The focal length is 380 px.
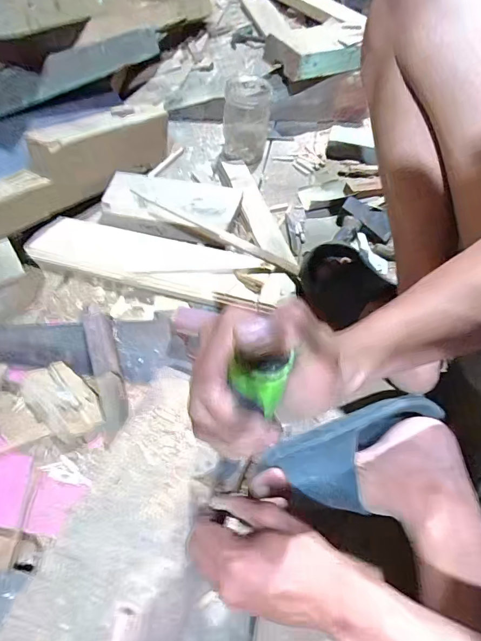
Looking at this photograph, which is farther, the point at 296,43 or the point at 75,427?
the point at 296,43

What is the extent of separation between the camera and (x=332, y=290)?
0.573 metres

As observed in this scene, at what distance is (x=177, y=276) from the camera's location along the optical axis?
62.3cm

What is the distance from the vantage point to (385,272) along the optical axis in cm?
71.2

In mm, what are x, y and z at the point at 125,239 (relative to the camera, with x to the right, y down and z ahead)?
(-209, -148, 696)

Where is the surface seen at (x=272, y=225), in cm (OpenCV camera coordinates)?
(6.3, -18.9, 76.4)

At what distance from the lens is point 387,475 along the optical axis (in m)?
0.383

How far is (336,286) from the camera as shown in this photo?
57.9 cm

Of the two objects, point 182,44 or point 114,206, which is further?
point 182,44

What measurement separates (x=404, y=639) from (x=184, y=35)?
5.130 ft

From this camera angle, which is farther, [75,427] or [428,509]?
[75,427]

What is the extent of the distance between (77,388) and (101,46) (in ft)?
2.234

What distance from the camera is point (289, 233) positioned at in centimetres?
76.1

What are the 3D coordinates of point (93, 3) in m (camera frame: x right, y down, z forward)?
(-0.322, -0.695, 0.840)

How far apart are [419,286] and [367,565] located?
13.38 inches

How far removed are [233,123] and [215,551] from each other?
93.5 centimetres

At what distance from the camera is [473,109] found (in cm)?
35.7

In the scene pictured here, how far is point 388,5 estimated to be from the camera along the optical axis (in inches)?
14.85

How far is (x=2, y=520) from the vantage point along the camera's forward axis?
44.6 centimetres

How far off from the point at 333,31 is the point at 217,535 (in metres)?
1.179

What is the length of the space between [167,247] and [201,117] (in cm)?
52.9

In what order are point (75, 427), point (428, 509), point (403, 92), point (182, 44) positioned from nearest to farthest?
point (428, 509)
point (403, 92)
point (75, 427)
point (182, 44)

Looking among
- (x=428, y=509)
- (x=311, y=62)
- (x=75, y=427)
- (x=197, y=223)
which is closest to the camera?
(x=428, y=509)
